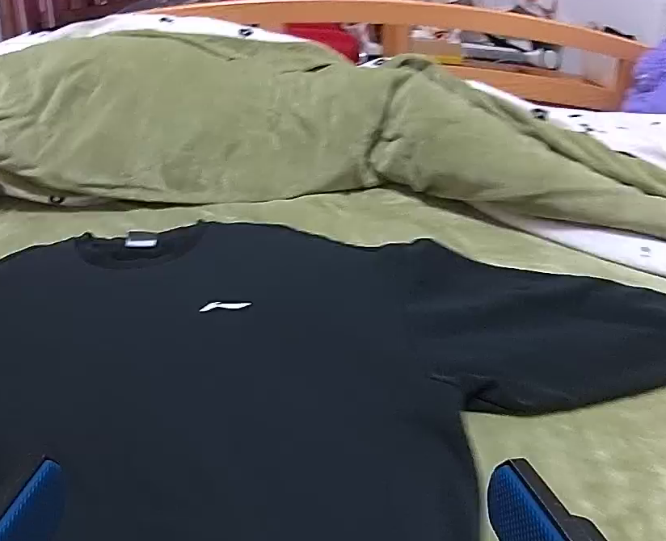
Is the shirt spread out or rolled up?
Spread out flat.
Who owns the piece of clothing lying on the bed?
The photo doesn't show who owns it, so I can't tell.
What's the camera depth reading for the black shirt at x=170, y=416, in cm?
approx. 36.3 cm
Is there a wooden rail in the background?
Yes, there is.
